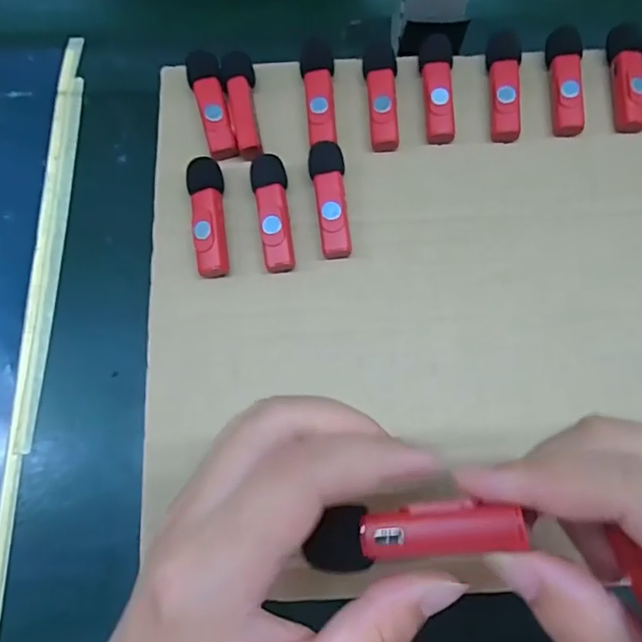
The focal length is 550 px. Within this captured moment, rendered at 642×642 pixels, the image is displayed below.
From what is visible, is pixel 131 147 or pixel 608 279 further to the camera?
pixel 131 147

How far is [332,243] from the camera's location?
28.9cm

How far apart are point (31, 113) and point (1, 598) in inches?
11.86

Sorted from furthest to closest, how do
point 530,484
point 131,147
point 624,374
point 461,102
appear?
point 131,147
point 461,102
point 624,374
point 530,484

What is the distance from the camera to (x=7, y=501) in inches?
12.06

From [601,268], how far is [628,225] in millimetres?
33

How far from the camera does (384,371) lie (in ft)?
0.93

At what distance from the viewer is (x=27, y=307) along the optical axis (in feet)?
1.11

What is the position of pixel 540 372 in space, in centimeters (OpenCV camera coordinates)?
(11.1, 2.6, 27.5)

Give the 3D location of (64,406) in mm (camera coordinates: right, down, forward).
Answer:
(-153, 51, 325)

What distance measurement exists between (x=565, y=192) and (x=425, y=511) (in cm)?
23.1

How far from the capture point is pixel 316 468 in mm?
145

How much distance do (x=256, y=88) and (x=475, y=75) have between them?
5.13 inches

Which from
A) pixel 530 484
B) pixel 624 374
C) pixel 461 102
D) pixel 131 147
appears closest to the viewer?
pixel 530 484

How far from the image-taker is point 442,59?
0.32 m

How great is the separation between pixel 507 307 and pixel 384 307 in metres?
0.07

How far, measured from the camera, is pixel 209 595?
13.4 cm

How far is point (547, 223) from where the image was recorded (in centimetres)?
30.9

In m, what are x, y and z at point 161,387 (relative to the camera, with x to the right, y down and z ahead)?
(-0.081, 0.034, 0.278)

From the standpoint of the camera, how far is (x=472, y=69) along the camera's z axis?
0.32 metres

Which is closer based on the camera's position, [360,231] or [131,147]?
[360,231]

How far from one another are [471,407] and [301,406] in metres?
0.13

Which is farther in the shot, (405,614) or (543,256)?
(543,256)
